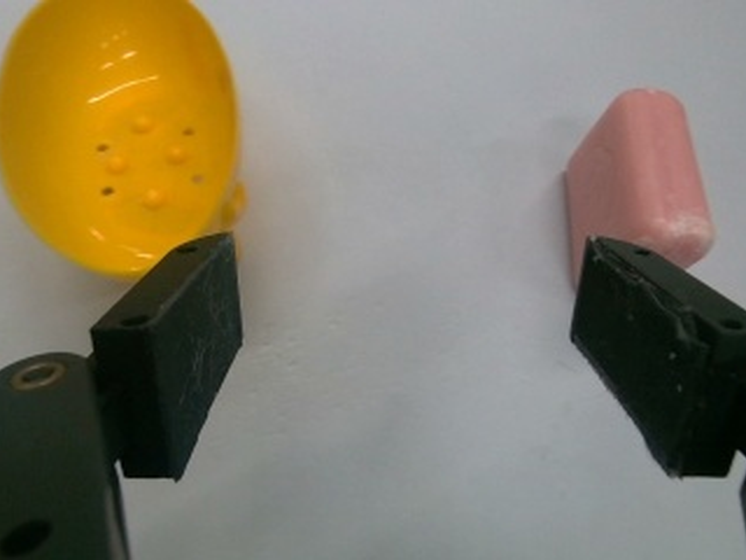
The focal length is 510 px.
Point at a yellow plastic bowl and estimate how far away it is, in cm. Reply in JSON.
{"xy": [117, 129], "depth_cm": 19.3}
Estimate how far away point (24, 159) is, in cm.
15.8
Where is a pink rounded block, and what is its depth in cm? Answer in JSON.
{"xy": [637, 176], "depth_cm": 18.3}
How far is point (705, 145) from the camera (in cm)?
27.1
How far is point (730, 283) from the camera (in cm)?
23.0
